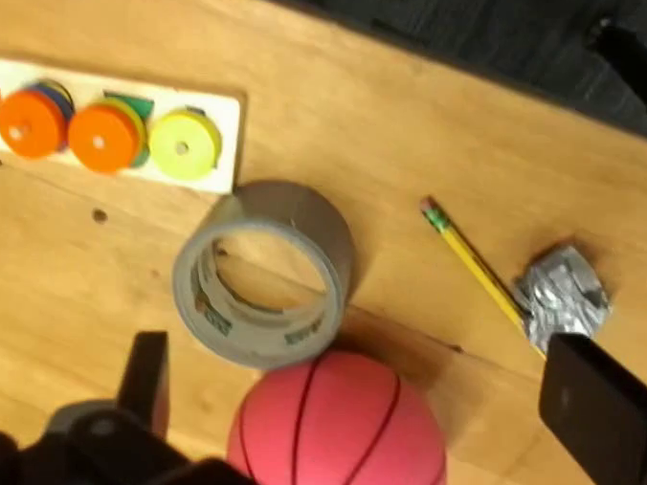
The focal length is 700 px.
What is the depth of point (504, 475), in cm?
43.1
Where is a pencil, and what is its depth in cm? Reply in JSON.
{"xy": [429, 209], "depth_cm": 35.2}
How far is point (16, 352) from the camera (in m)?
0.50
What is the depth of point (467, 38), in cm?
123.5
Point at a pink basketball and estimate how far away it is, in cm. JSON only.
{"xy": [335, 440], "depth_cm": 31.4}
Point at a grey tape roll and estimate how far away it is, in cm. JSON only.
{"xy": [263, 338], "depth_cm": 36.7}
